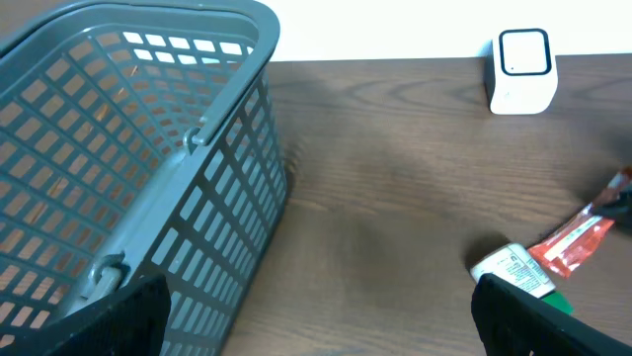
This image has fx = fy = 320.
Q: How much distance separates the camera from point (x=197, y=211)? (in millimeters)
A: The camera is 251 mm from point (x=197, y=211).
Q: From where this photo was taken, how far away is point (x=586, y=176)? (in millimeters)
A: 454 mm from the camera.
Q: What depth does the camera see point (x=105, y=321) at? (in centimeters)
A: Roughly 7.0 cm from the viewpoint.
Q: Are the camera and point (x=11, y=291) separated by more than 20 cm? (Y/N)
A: Y.
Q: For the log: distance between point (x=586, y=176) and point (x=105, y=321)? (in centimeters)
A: Looks like 57.7 cm.
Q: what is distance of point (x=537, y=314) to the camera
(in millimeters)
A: 71 mm from the camera.
